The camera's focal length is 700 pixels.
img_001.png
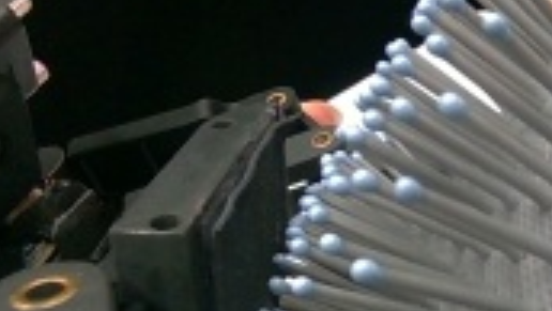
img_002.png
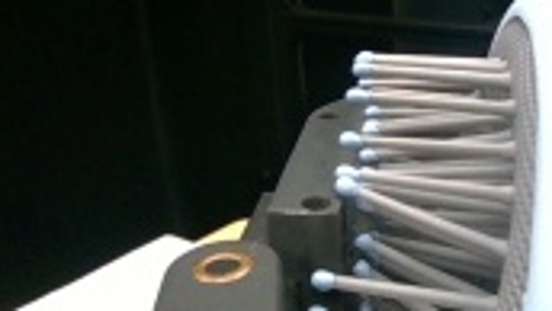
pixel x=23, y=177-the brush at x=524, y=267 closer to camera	the brush at x=524, y=267
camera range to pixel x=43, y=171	139.4 cm
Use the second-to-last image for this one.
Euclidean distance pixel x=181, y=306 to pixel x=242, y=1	122.8 cm
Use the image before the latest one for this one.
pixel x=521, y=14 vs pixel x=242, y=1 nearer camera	pixel x=521, y=14
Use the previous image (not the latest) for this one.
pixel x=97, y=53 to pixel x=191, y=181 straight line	115.4 cm
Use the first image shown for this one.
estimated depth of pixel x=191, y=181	8.9 cm
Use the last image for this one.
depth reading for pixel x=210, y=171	166.6 cm
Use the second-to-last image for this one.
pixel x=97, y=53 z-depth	119.9 cm
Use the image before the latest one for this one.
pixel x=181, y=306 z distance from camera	7.9 cm
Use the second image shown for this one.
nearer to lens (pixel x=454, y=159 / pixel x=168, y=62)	pixel x=454, y=159
